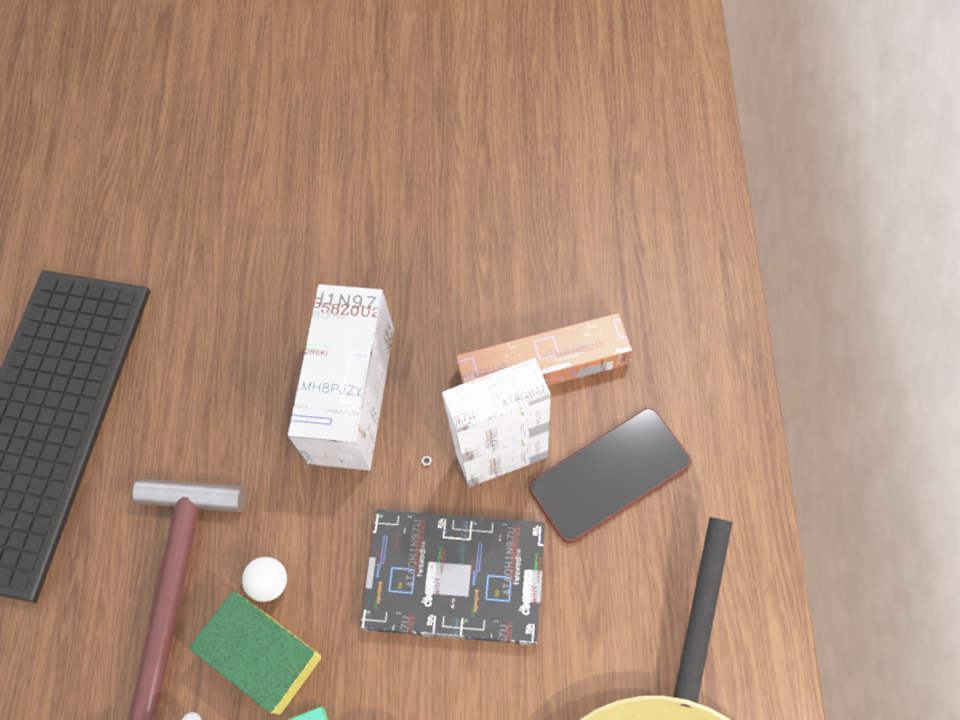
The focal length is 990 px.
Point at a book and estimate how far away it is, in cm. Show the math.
Location: (454, 577)
Edge pixels: (368, 570), (540, 583)
Size in the image = √((540 − 368)² + (583 − 570)²) = 172 px
Real size ≈ 17.1 cm
Distance from the camera = focal length × real size ÷ size in the image = 990 × 17.1 ÷ 172 = 98.4 cm
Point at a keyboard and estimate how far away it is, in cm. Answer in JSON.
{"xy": [56, 412], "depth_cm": 106.5}
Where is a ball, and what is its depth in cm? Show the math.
Location: (264, 579)
Edge pixels: (249, 595), (280, 563)
Size in the image = √((280 − 249)² + (595 − 563)²) = 45 px
Real size ≈ 4.2 cm
Distance from the camera = focal length × real size ÷ size in the image = 990 × 4.2 ÷ 45 = 92.4 cm
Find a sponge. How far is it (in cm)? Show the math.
Location: (255, 653)
Edge pixels: (210, 619), (299, 687)
Size in the image = √((299 − 210)² + (687 − 619)²) = 112 px
Real size ≈ 10.8 cm
Distance from the camera = focal length × real size ÷ size in the image = 990 × 10.8 ÷ 112 = 95.5 cm
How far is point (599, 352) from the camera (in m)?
1.035
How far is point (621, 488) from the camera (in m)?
1.008
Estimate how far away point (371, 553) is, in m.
0.985
